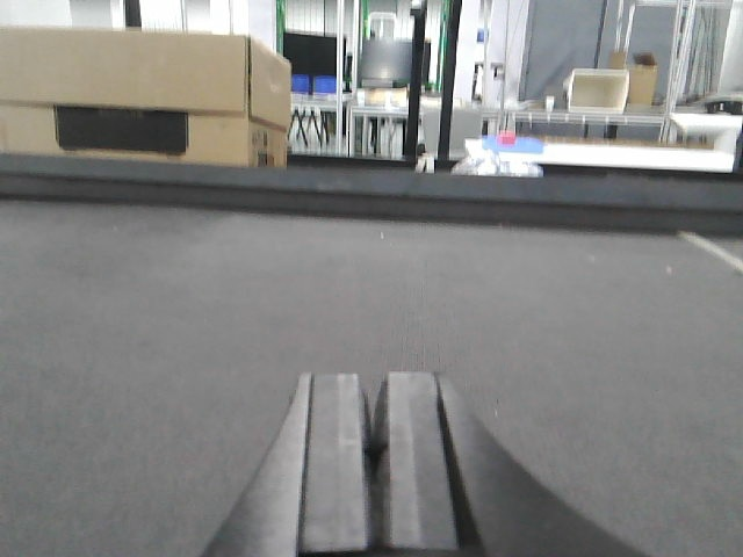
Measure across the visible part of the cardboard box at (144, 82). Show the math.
True span ≈ 21.2 cm
Edge pixels: (140, 158), (147, 32)
Span in pixels = √((147 − 140)² + (158 − 32)²) = 126 px
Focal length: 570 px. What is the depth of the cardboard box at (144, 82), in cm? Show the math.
Distance from the camera = focal length × true span ÷ span in pixels = 570 × 21.2 ÷ 126 = 95.9 cm
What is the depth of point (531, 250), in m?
0.83
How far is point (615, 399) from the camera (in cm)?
45.3
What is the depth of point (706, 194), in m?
0.91
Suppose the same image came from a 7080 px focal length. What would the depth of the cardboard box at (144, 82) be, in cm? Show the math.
Distance from the camera = focal length × true span ÷ span in pixels = 7080 × 21.2 ÷ 126 = 1191.2 cm
